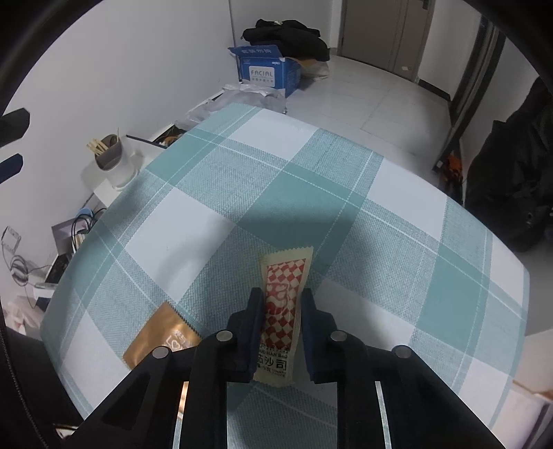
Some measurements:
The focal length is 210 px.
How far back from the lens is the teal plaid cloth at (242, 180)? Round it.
About 17 centimeters from the camera.
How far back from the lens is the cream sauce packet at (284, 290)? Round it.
About 12 centimeters from the camera.
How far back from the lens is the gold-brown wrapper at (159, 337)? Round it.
About 11 centimeters from the camera.
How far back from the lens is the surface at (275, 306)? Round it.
About 11 centimeters from the camera.
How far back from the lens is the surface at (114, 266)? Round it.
About 14 centimeters from the camera.
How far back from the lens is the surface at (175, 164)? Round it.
About 18 centimeters from the camera.
